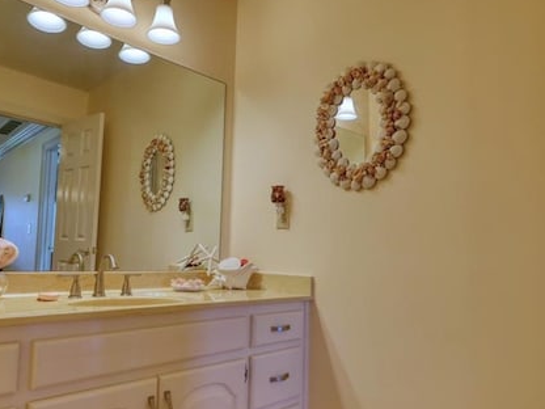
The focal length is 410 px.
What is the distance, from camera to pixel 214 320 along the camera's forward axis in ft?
4.88

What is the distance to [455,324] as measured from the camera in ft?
4.91

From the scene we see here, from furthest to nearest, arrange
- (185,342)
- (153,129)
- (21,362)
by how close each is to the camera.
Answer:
(153,129)
(185,342)
(21,362)

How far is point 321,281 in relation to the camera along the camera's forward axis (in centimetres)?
188

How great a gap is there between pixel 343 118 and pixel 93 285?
132cm

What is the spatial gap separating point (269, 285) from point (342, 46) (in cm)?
117

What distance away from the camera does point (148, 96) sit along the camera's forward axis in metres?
2.05

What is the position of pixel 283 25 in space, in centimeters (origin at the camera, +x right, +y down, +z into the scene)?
(5, -94, 223)

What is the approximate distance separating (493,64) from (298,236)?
1.01 m

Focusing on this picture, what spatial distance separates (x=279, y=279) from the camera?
2.00m

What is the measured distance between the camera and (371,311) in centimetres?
171

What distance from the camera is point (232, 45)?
2.45 m

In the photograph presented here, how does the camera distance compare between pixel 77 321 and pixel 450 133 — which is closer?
pixel 77 321

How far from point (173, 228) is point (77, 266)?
54 cm

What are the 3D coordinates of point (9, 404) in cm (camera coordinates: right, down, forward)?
(-67, 51, 98)

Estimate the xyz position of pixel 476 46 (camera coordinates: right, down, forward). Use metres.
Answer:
(0.71, -0.56, 1.55)

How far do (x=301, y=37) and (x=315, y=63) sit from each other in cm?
19

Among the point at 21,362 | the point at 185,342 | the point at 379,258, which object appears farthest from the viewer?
the point at 379,258

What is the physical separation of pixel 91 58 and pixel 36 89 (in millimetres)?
294

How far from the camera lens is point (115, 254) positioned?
1871mm

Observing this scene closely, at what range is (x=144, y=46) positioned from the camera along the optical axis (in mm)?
2015

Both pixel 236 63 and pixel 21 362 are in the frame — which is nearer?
pixel 21 362

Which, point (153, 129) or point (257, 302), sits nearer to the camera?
point (257, 302)
